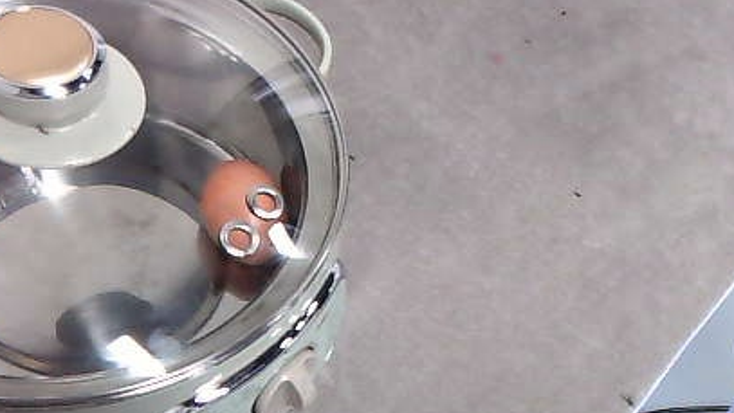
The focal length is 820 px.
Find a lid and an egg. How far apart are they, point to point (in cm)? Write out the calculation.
Lid: pixel (76, 233), depth ≈ 46.2 cm
Egg: pixel (240, 193), depth ≈ 36.9 cm
Difference across the image ≈ 11.9 cm
Depth difference = 46.2 - 36.9 = 9.3 cm
Straight-line distance = sqrt(difference across the image^2 + depth difference^2) = sqrt(11.9^2 + 9.3^2) = 15.1 cm
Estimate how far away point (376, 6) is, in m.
0.640
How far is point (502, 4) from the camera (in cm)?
68.9
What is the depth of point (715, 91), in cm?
71.9
